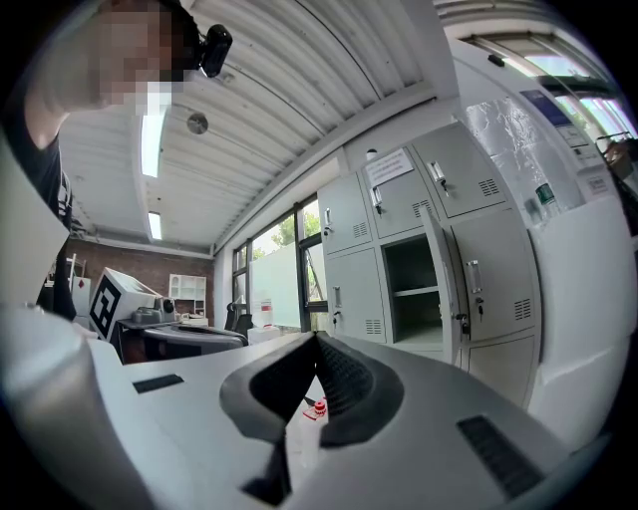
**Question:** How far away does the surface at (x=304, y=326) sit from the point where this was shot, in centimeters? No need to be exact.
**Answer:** 176 centimeters

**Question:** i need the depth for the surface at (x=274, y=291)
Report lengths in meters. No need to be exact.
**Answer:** 2.40 meters

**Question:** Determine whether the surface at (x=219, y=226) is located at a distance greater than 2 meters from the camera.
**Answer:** yes

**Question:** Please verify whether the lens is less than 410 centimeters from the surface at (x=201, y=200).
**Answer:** yes

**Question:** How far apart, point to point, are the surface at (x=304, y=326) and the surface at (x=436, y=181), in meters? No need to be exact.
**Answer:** 1.86 meters

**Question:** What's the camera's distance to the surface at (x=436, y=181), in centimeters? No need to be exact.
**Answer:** 49 centimeters

